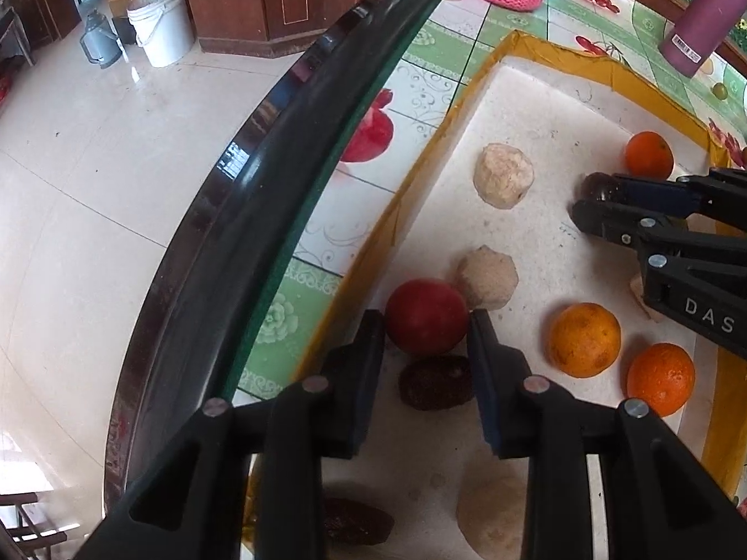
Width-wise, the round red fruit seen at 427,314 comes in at 2.8 cm.
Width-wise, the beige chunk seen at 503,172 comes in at 2.7 cm.
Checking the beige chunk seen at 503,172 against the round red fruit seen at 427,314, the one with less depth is the round red fruit.
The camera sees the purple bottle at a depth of 28.2 cm.
